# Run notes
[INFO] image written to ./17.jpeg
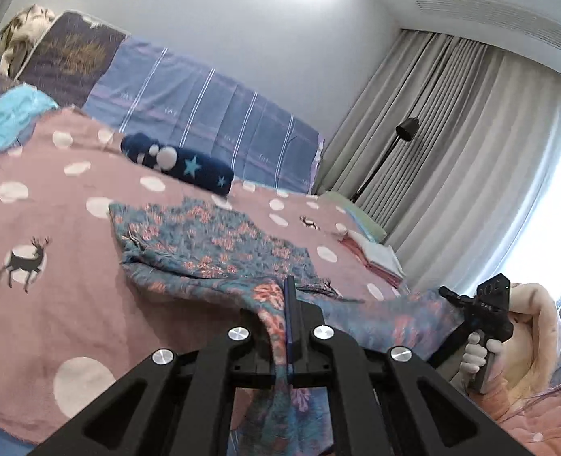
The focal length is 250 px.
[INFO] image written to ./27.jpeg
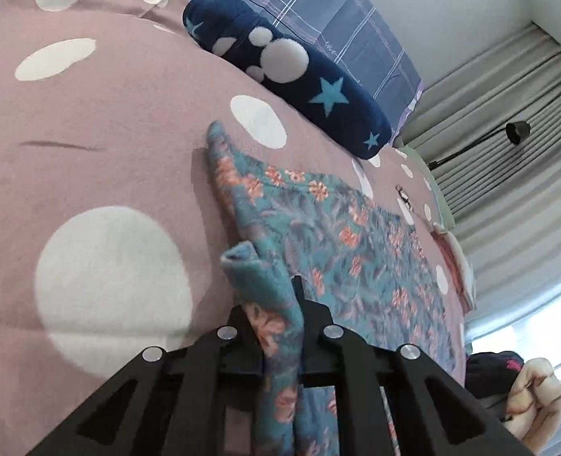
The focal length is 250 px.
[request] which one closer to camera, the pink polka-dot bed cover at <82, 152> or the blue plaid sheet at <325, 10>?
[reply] pink polka-dot bed cover
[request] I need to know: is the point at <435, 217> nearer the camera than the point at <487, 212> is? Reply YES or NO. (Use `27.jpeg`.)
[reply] YES
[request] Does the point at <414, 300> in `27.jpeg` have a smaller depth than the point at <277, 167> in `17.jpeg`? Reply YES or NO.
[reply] YES
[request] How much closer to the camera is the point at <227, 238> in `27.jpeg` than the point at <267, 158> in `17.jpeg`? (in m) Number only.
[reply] 1.33
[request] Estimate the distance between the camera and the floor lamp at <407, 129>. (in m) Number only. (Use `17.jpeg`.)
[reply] 1.30
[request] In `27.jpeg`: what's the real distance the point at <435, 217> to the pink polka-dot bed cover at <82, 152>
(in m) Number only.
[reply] 1.13
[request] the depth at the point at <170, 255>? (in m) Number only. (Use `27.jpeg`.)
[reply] 0.10
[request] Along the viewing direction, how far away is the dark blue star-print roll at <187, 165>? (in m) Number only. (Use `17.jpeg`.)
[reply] 0.65
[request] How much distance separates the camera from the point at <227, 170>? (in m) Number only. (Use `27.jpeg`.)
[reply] 0.14
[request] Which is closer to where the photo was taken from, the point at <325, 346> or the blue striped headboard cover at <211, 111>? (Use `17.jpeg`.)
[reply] point at <325, 346>
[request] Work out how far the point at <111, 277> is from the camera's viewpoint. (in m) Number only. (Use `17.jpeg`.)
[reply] 0.26
